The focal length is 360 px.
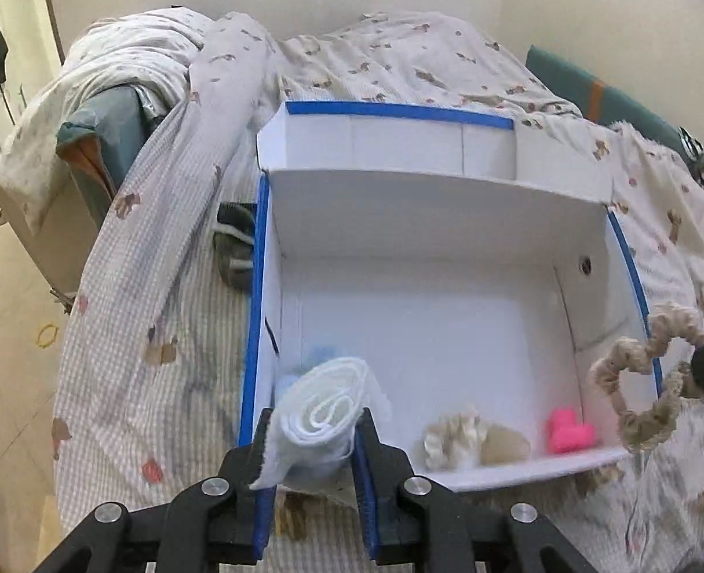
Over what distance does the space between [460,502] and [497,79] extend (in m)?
1.323

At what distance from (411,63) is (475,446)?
1115 millimetres

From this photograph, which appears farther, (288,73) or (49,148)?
(288,73)

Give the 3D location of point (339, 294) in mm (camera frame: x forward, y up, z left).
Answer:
(355, -8, 12)

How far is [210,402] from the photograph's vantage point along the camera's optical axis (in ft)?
0.983

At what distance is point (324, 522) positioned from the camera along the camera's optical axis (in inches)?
9.25

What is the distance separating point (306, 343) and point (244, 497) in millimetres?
260

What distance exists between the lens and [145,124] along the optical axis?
1.663 feet

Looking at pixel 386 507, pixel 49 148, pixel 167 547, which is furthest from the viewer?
pixel 49 148

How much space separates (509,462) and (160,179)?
533 millimetres

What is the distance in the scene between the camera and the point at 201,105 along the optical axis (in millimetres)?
549

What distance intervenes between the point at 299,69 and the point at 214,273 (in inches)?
35.04

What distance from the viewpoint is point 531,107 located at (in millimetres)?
907

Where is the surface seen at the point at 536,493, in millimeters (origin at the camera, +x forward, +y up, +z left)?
(258, -183, -178)

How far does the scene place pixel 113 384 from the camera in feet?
0.957

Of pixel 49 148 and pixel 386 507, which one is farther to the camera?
pixel 49 148

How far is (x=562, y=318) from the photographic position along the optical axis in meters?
0.360

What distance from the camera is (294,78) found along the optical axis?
941 millimetres

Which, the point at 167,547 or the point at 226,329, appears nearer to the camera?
the point at 167,547

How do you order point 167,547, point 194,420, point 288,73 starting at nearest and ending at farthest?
point 167,547
point 194,420
point 288,73

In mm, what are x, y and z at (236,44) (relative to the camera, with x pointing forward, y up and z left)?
(802, 696, 298)

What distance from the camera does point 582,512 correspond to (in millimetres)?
231

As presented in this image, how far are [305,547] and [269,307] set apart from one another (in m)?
0.193
